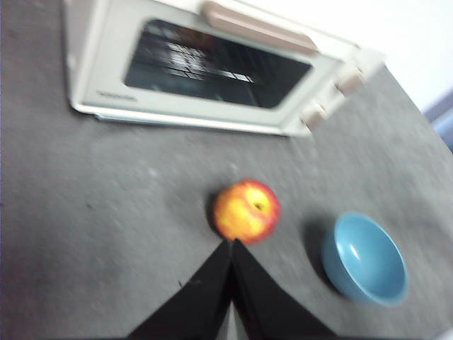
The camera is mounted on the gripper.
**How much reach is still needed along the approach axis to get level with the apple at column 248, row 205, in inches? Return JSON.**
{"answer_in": 8.5}

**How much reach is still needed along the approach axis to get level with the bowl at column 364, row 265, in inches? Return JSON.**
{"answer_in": 11.3}

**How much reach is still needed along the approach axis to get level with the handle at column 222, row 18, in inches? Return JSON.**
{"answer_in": 8.8}

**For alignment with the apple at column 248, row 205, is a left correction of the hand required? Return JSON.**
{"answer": false}

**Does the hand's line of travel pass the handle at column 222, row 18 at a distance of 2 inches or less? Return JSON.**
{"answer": false}

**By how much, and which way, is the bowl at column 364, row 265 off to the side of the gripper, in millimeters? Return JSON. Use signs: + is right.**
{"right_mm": 192}

